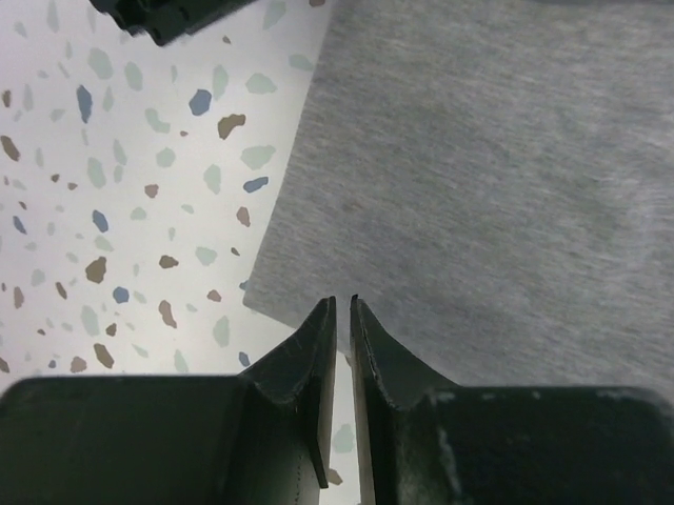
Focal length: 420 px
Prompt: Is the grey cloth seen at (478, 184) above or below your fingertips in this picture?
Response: Above

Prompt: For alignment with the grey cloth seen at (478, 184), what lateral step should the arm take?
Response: Right by 2.3 inches

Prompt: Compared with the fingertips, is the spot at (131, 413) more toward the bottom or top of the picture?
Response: Bottom

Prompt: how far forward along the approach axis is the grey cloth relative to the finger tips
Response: Around 2.1 inches

